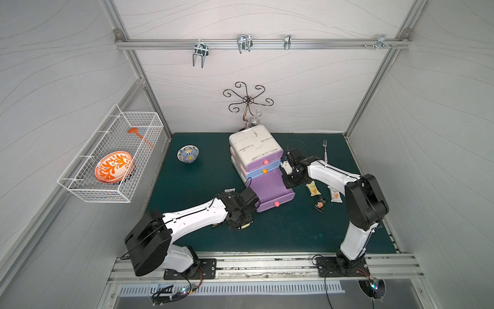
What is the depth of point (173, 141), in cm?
122.3
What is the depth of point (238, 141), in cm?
89.4
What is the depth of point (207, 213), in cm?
52.4
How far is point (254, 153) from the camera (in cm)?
85.8
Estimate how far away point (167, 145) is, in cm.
123.1
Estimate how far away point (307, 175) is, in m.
0.693
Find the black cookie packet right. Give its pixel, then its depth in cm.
(319, 205), 91.0 cm
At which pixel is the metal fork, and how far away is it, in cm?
(325, 143), 119.7 cm
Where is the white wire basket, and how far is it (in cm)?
(118, 152), 64.3 cm
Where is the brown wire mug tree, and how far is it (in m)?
(249, 101), 0.943 m
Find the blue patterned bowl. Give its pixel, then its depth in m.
(187, 154), 1.103 m
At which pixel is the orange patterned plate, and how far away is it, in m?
(116, 166), 0.652 m
